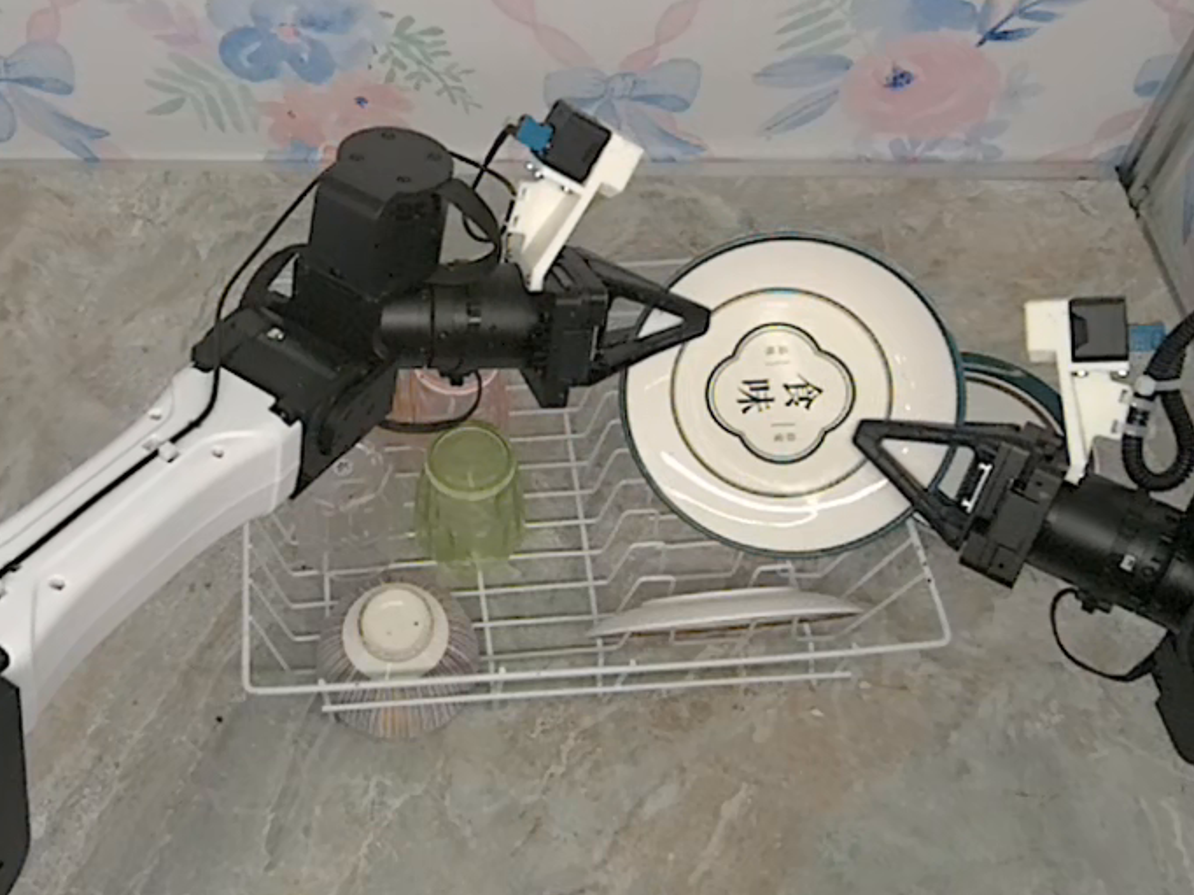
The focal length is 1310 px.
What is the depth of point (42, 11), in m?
1.130
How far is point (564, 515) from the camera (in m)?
0.996
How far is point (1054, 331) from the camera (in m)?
0.648
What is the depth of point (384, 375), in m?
0.625
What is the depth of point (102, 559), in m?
0.505
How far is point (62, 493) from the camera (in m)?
0.522
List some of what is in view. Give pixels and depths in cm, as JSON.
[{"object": "white plate in rack", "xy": [711, 605], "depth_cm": 84.0}]
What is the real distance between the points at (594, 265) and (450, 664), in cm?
31.8
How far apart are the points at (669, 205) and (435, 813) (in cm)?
59.0
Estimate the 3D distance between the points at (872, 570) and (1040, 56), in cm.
54.4
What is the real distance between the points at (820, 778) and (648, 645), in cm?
14.1
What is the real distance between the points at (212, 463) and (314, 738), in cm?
41.2
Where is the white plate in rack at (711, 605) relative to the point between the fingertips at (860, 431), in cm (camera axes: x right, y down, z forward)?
-5.5, 12.4, 12.9
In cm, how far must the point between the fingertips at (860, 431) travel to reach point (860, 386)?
2.7
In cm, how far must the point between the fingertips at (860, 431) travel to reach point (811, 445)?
2.7
